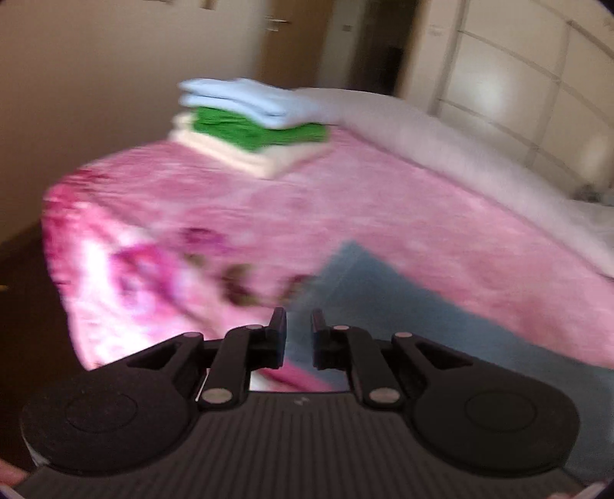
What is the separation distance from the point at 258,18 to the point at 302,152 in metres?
1.515

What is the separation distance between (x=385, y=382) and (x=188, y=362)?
56 mm

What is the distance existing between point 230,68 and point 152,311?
1.670 metres

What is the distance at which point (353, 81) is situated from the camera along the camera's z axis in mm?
2381

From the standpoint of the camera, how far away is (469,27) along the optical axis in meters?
1.270

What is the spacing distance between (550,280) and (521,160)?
1585mm

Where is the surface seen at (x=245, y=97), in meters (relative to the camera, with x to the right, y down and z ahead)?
(-0.092, -0.244, 0.409)

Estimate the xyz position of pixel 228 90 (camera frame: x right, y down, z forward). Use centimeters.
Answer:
(-12.2, -26.2, 41.2)

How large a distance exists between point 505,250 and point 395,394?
2.109ft

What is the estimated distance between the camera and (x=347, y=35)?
82.36 inches

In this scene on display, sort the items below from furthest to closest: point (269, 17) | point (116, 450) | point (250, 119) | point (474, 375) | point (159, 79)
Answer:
point (269, 17) > point (159, 79) > point (250, 119) > point (474, 375) > point (116, 450)

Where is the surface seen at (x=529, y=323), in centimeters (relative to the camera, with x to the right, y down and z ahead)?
(36.2, 11.5, 35.5)

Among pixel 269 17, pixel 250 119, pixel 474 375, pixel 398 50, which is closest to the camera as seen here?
pixel 474 375

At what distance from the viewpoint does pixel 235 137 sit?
1.465 feet

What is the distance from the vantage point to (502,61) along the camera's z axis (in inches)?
50.91

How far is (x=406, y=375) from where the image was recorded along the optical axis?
0.258 feet

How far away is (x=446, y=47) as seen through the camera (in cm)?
140.5

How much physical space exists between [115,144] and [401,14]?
100.62 inches

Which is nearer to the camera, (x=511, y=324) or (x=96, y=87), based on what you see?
(x=511, y=324)

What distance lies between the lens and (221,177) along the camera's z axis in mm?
421

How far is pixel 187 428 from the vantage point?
0.049 metres

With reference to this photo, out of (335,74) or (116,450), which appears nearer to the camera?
(116,450)

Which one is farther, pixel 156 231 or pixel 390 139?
pixel 390 139
